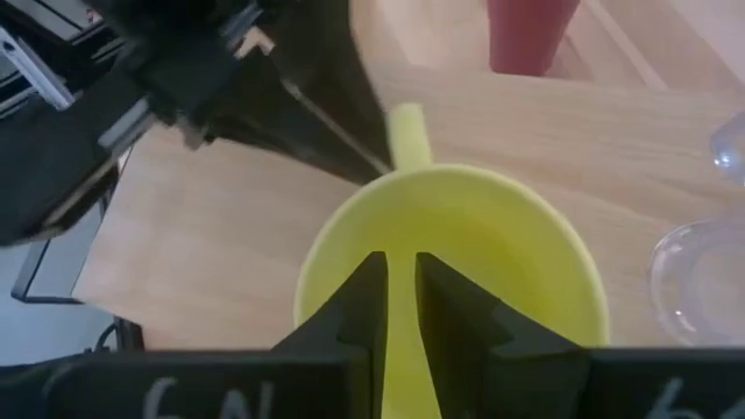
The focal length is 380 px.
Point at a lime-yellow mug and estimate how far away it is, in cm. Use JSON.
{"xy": [454, 211], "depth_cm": 12.5}
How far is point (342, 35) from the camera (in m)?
0.14
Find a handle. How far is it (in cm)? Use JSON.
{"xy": [408, 140], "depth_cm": 13.5}
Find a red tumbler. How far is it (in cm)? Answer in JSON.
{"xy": [529, 22], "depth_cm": 29.0}
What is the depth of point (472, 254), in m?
0.13
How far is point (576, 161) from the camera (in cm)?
19.5
